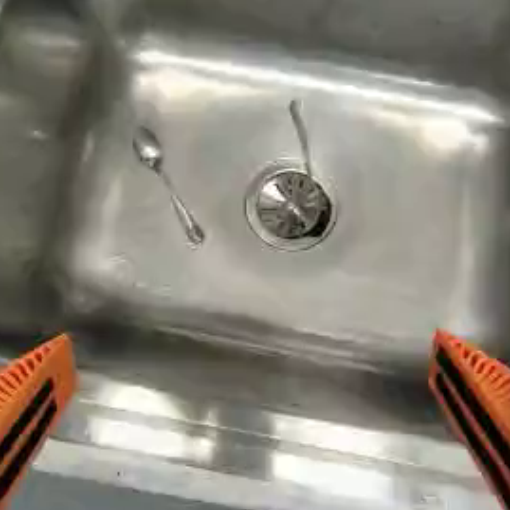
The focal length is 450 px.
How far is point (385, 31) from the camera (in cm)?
49.2
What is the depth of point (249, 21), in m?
0.519
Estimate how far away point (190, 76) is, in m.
0.559
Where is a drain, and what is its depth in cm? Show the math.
Position in the image: (289, 203)
Opposite edges: (256, 177), (319, 240)
Apparent span = sqrt((319 - 256)^2 + (240 - 177)^2) = 89 px
Actual span ≈ 10.9 cm
Depth = focal length * actual span / apparent span = 450 * 10.9 / 89 = 55.1 cm
